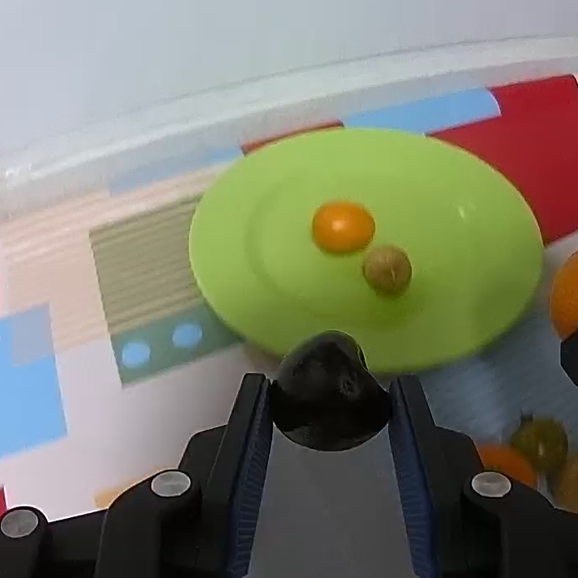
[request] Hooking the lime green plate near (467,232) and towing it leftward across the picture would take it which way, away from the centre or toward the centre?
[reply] toward the centre
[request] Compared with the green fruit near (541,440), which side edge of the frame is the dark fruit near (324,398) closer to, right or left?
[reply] left
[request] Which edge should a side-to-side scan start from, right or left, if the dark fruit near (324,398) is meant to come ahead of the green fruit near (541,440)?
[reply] left
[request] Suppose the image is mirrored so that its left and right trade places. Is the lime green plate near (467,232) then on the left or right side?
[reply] left
